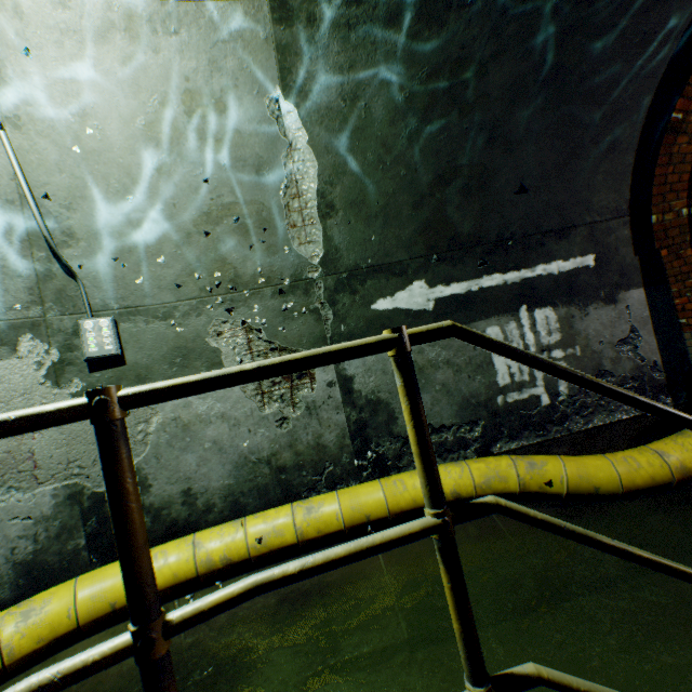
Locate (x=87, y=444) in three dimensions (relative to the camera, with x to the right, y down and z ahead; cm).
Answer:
(-250, 96, 335)

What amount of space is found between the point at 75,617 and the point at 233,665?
1.38m

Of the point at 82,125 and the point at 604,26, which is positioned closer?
the point at 82,125

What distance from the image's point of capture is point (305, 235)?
3.89 metres

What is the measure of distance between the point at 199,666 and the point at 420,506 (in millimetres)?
2266

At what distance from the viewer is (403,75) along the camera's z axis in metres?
3.15

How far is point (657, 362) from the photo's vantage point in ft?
14.8

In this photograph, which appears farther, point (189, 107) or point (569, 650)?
point (189, 107)

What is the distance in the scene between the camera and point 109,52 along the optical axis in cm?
250

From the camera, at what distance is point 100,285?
11.2ft

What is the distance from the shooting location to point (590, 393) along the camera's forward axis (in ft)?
14.4

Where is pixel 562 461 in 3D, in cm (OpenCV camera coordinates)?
(227, 121, 363)

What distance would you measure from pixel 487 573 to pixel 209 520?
277 centimetres

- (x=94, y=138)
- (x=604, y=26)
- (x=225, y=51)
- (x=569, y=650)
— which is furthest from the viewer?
(x=604, y=26)

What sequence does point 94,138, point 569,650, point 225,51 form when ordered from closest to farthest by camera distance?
point 569,650
point 225,51
point 94,138

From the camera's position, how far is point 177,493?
3615 mm

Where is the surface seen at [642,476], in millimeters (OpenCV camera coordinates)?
(2902, 1274, 3383)

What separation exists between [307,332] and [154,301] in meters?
1.66

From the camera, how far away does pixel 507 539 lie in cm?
333

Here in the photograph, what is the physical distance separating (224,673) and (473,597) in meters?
1.97

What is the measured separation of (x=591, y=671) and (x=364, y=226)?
406 centimetres

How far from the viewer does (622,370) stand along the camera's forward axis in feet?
14.6

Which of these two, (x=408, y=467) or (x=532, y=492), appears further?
(x=408, y=467)
